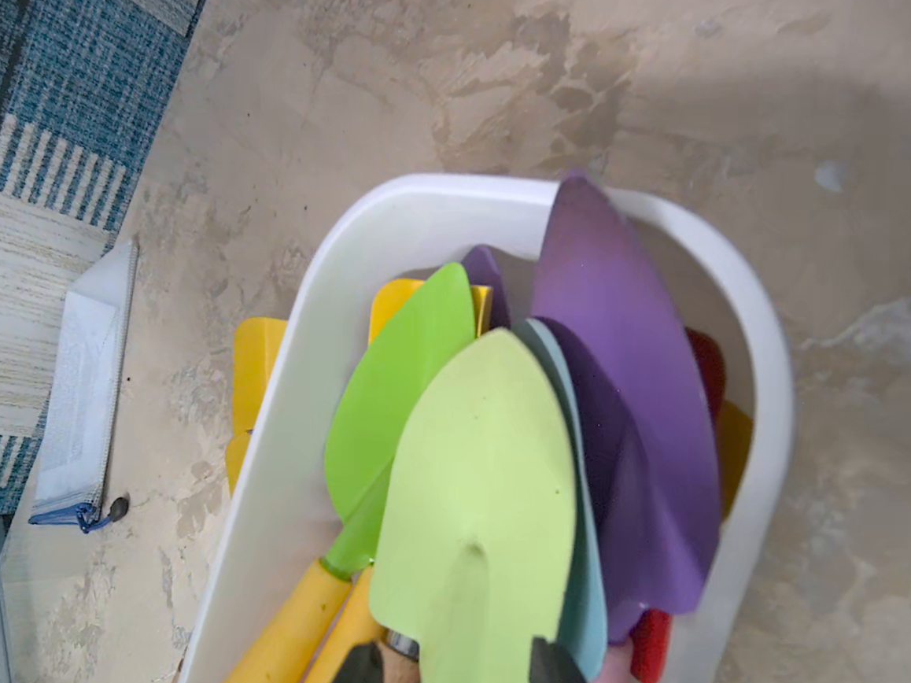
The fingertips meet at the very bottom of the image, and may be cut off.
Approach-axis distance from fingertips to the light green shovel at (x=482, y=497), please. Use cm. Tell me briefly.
5.6 cm ahead.
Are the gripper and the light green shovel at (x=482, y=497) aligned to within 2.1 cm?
yes
